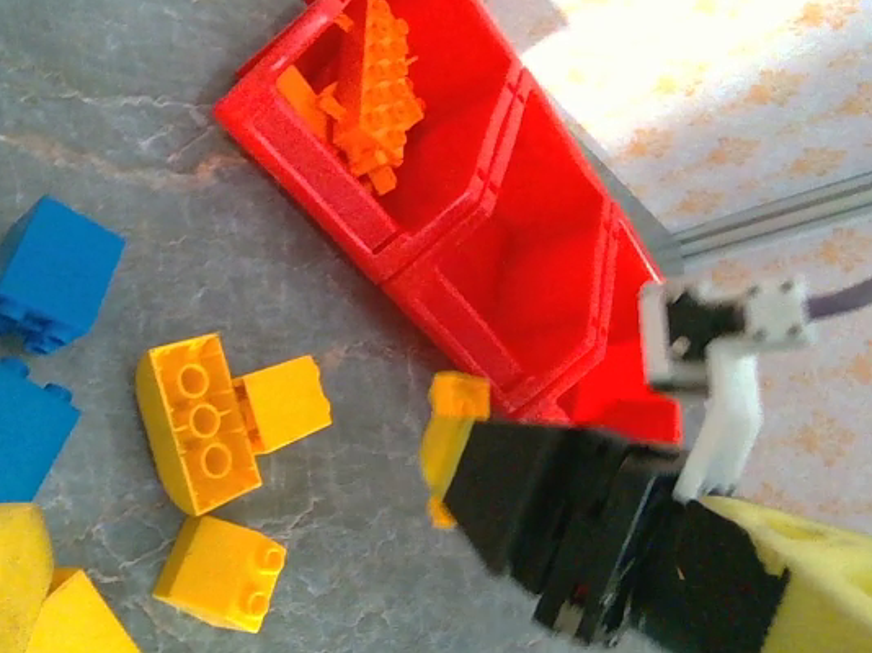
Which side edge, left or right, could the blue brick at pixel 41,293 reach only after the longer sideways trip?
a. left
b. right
b

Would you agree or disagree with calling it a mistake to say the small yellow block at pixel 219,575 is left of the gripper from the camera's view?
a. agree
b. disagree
b

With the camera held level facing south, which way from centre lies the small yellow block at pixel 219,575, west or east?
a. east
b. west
a

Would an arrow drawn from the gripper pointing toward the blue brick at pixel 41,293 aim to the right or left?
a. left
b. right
a

